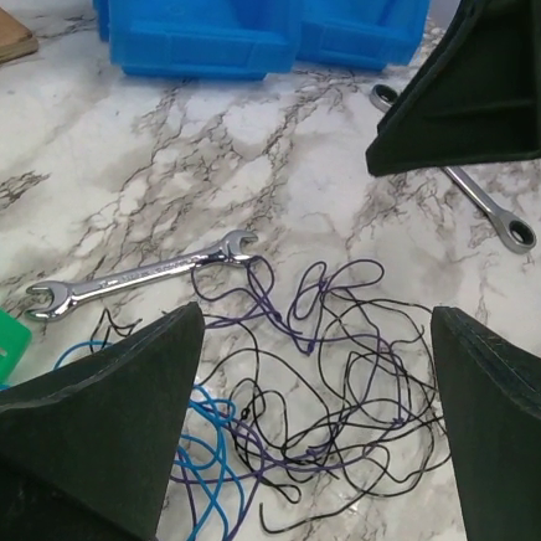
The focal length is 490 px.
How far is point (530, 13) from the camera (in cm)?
18.4
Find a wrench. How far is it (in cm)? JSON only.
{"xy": [513, 228], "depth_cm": 47.9}
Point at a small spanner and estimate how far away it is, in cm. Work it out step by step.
Position in the image: (68, 295)
Edge pixels: (51, 300), (241, 250)
Apparent span = √((241 − 51)² + (300 − 250)²) = 196 px
Real span ≈ 12.0 cm
Depth = focal length × real span ÷ apparent span = 490 × 12.0 ÷ 196 = 30.0 cm
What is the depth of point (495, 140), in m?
0.216
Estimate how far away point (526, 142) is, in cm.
21.1
